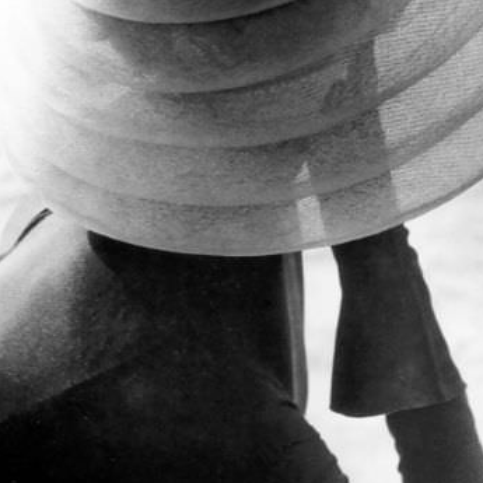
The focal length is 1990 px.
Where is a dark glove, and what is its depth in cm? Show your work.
Pixel: (387, 332)
Opposite edges: (374, 235), (396, 410)
Apparent span = √((396 - 374)² + (410 - 235)²) = 176 px
Real span ≈ 12.4 cm
Distance = focal length × real span / apparent span = 1990 × 12.4 / 176 = 140.2 cm
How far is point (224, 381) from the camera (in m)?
1.342
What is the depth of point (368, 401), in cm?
140.7
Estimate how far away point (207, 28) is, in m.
1.249
